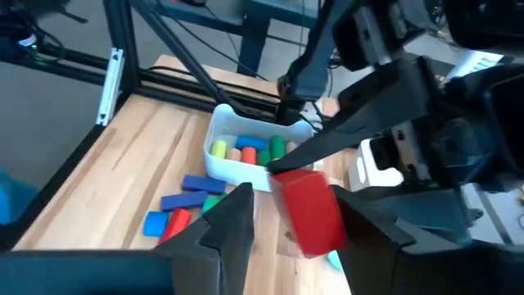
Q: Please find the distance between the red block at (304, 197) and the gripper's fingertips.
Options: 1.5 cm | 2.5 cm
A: 2.5 cm
